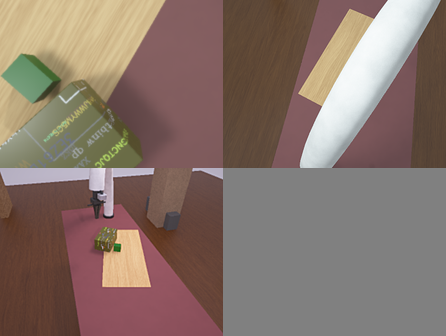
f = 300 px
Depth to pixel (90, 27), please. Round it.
35 cm
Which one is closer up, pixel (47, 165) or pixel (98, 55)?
pixel (47, 165)
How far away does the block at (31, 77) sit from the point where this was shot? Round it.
32 cm
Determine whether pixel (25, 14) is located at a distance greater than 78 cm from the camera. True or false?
false
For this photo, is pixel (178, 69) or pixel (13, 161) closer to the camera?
pixel (13, 161)
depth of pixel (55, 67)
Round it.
36 cm
